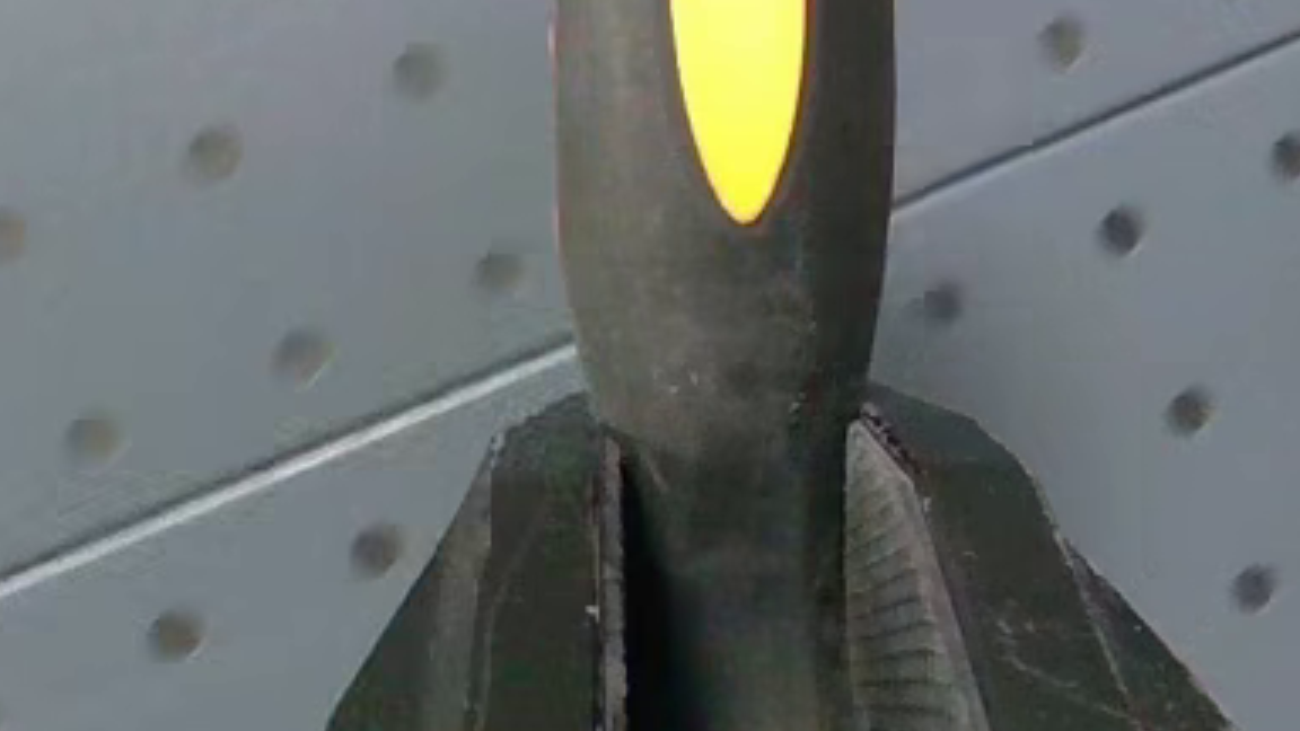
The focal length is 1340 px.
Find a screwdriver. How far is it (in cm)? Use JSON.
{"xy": [719, 174], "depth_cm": 8.4}
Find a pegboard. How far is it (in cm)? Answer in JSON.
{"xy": [28, 174], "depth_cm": 14.4}
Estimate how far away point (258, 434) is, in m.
0.148
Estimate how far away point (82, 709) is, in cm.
14.6
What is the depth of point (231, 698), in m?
0.149
